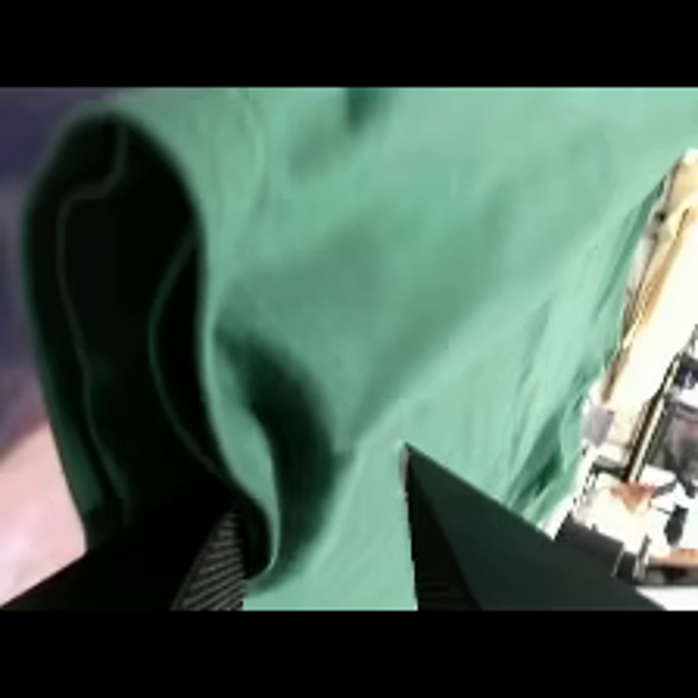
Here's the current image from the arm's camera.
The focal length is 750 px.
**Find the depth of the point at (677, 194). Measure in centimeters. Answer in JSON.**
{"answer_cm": 82.4}

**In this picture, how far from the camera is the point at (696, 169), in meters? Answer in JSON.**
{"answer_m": 0.817}

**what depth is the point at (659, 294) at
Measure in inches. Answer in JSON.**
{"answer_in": 34.6}

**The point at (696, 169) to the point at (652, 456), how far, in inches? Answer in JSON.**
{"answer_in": 84.9}

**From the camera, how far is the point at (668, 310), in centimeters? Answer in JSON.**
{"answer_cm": 90.0}

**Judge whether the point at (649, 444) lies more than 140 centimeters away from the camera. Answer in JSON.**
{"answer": true}

